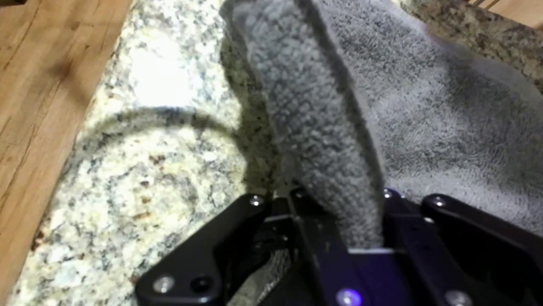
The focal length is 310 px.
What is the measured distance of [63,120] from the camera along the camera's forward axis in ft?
3.105

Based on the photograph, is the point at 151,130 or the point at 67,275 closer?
the point at 67,275

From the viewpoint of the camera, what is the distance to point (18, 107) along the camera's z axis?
92.6cm

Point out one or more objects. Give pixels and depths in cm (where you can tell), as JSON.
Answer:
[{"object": "speckled granite counter", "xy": [140, 221], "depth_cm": 15.2}, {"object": "grey towel", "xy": [441, 114]}]

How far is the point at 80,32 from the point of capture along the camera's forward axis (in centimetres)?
103.2

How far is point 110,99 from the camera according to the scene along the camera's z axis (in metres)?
0.165

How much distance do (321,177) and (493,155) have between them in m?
0.167

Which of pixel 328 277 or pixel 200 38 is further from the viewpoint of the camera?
pixel 200 38

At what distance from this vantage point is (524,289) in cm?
9.4

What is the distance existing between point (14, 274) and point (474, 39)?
42.81 inches

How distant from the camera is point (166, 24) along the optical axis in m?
0.185

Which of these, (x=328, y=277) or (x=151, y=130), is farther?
(x=151, y=130)

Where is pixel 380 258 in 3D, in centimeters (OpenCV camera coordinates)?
(3.2, 3.2, 9.4)

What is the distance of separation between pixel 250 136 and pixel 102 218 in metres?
0.085

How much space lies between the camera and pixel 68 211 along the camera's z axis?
0.146 m

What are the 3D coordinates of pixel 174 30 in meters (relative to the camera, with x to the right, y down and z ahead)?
(-0.059, -0.073, 0.185)

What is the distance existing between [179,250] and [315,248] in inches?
1.62

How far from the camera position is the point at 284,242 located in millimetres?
123
